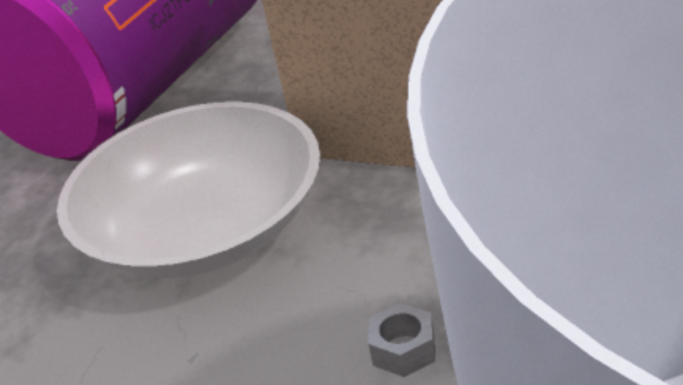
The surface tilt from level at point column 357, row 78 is 90°.
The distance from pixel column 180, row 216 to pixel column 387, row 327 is 88 mm.
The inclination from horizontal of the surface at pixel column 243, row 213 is 0°.
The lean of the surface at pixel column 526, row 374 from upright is 1°.
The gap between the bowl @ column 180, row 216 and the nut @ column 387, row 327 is 40 mm.
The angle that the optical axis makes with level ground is 36°.
